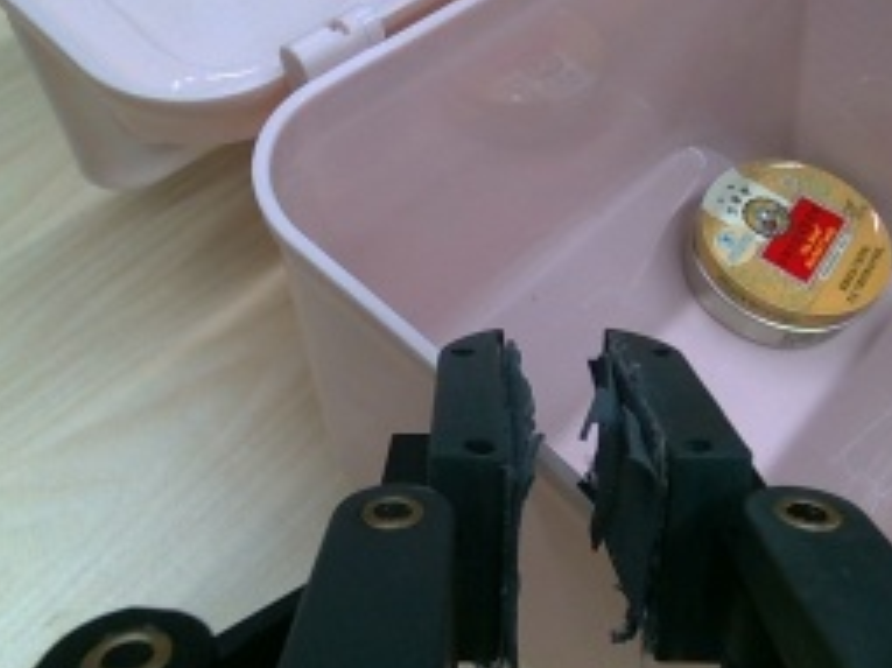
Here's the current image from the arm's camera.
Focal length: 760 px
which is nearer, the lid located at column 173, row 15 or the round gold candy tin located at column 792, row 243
The lid.

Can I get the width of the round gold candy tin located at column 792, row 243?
6.7 cm.

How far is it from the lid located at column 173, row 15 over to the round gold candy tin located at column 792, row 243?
20.6 cm.

